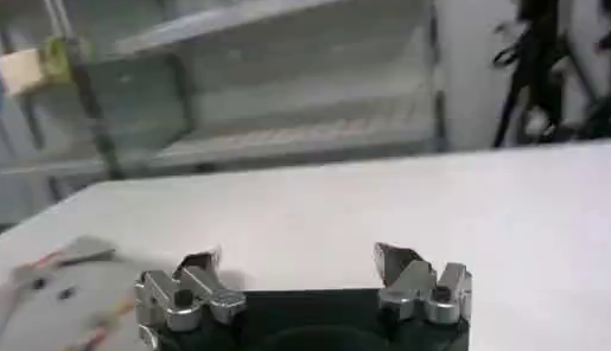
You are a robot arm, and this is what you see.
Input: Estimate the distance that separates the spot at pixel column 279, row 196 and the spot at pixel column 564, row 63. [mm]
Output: That's roughly 703 millimeters.
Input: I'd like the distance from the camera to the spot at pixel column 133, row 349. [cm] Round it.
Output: Depth: 33 centimeters.
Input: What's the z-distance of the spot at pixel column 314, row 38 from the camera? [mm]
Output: Approximately 1329 millimeters.
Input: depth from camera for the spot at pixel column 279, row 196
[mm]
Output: About 586 millimeters.
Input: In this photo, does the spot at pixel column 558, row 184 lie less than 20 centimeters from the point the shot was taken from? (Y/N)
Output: N.
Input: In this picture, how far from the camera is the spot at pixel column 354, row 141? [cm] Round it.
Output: Maybe 104 centimeters.
